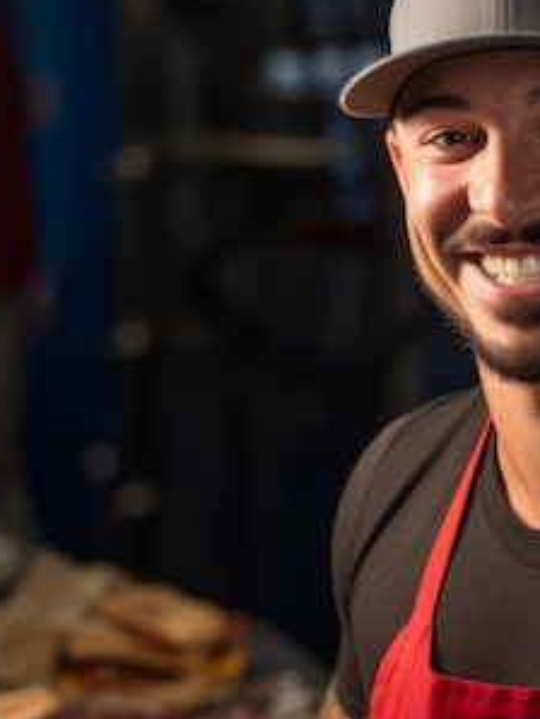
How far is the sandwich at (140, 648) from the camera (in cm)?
467.2
